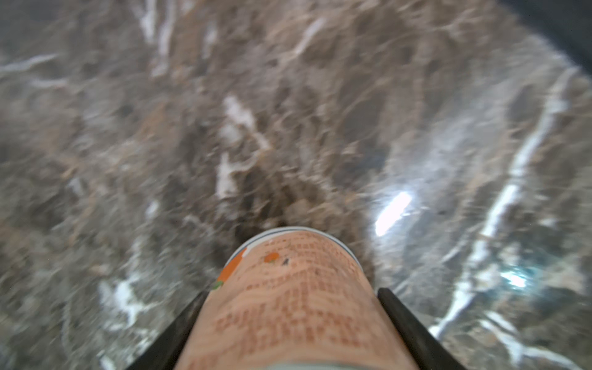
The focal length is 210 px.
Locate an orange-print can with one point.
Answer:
(298, 262)

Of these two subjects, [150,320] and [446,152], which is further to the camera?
[150,320]

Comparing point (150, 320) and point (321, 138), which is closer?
point (321, 138)

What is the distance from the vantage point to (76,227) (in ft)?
0.36

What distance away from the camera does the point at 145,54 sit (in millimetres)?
92

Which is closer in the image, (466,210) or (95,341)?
(466,210)

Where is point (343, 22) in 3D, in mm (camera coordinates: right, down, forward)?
(20, -61, 84)

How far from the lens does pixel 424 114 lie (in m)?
0.09

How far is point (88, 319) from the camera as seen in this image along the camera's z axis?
121 millimetres

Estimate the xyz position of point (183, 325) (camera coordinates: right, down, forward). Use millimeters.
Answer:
(-39, 46, 72)

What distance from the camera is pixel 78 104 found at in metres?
0.10

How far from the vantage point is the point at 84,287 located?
0.384ft

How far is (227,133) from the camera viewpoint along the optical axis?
3.76 inches

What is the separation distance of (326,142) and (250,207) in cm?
4.6

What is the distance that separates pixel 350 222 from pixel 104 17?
0.14 metres

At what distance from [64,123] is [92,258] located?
6.7cm

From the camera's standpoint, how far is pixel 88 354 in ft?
0.41
